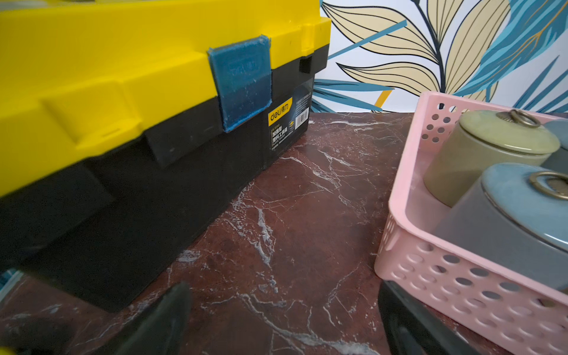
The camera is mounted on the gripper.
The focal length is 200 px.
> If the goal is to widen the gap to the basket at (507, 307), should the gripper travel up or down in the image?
up
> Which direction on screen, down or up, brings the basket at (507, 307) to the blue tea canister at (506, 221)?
up
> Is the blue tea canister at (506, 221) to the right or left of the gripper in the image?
right
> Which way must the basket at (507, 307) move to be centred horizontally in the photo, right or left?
left
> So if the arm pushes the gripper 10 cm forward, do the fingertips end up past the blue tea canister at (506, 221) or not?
yes
